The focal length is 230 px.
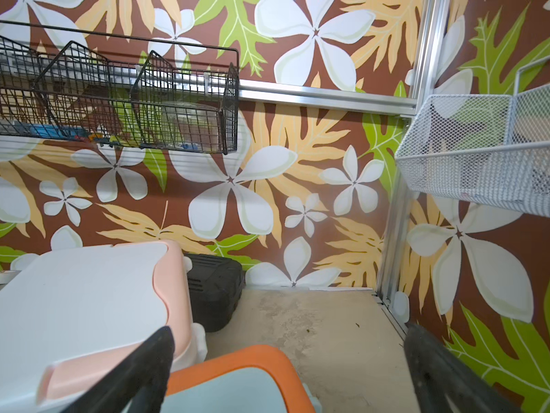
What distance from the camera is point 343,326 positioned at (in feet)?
1.380

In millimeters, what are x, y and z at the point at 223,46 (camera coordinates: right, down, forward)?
(-94, -279, 440)

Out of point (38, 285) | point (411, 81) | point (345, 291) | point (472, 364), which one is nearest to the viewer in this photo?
point (38, 285)

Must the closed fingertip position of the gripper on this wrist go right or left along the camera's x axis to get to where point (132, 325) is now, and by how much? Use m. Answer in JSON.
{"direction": "left", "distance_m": 0.114}

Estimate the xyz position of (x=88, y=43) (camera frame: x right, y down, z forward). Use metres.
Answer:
(-0.339, -0.276, 0.440)

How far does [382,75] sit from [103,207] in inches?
25.28

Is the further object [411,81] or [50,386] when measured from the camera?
[411,81]

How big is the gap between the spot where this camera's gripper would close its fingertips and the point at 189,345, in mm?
120

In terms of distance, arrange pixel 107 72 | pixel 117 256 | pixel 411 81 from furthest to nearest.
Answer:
pixel 411 81, pixel 107 72, pixel 117 256

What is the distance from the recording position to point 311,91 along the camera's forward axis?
44.4 cm

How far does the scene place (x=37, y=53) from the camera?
0.431 m

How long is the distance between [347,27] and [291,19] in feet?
0.361

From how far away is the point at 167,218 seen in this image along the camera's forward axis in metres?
0.524

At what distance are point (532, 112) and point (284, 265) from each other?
473mm

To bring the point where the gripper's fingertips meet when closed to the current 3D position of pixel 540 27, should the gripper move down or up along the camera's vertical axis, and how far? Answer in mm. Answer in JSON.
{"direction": "up", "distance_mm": 246}

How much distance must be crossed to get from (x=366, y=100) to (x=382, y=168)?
142 mm

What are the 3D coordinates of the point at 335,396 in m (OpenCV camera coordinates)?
(0.079, 0.230, 0.298)

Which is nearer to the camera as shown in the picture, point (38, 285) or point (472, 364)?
point (38, 285)

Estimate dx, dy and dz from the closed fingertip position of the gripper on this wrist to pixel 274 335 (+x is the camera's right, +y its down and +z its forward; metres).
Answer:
(-0.006, 0.152, 0.297)

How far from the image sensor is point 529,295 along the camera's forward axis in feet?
0.844

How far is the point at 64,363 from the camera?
5.94 inches

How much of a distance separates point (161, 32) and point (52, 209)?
0.405 metres

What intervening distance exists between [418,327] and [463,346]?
0.391 metres

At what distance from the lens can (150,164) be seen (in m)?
0.495

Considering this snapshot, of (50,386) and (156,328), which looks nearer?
(50,386)

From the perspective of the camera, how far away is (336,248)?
551mm

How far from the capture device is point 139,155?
49.1 centimetres
